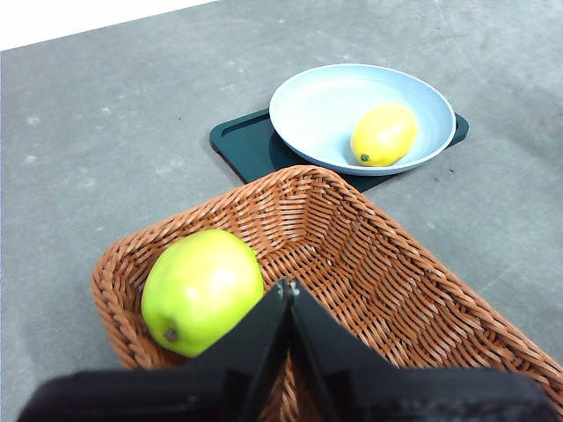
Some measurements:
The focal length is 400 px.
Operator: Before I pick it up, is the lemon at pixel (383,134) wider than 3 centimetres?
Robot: yes
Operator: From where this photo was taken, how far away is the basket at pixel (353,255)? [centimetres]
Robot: about 31.1 centimetres
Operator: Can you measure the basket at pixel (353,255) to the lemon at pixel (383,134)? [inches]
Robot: about 5.5 inches
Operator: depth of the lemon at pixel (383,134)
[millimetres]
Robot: about 387 millimetres
